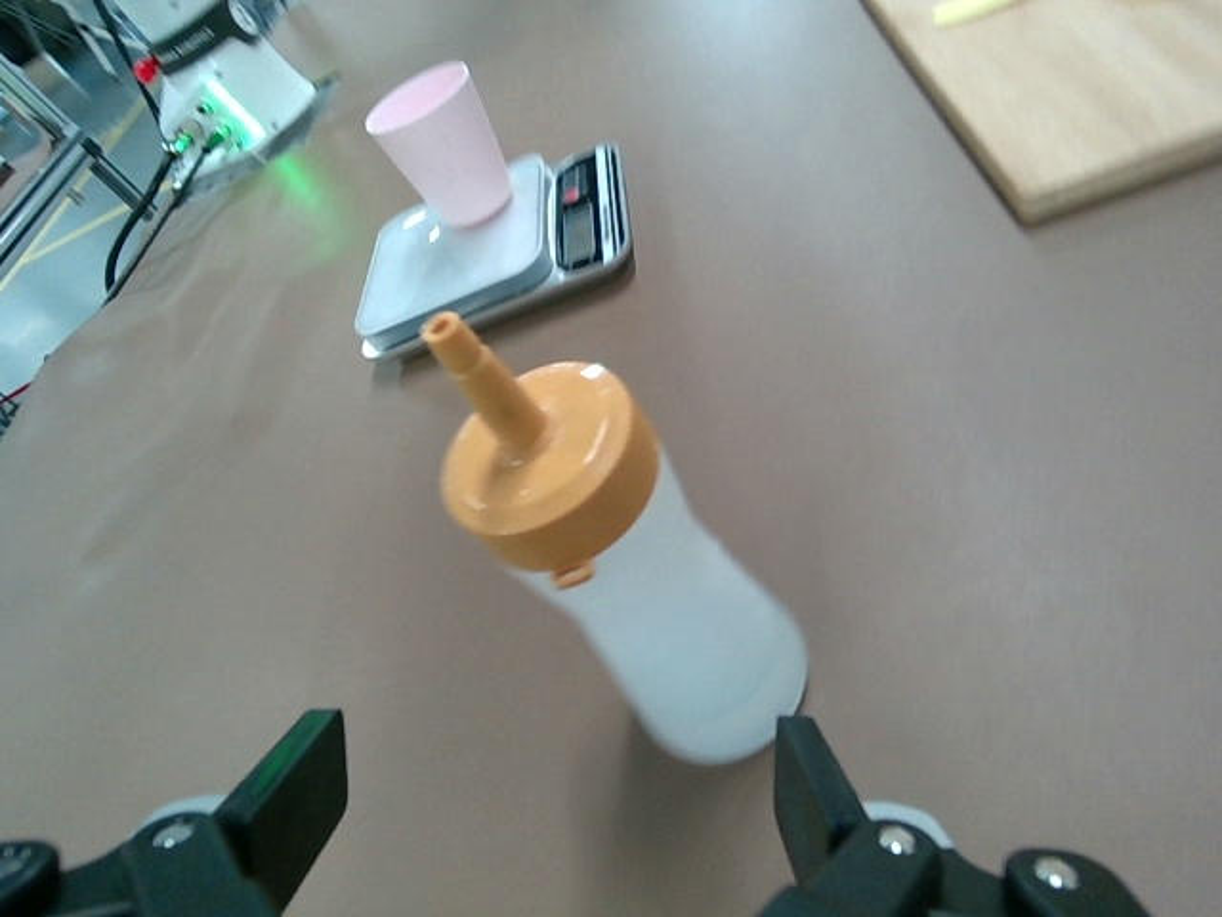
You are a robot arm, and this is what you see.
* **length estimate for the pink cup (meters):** 0.102
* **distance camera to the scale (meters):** 0.495
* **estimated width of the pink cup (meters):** 0.063
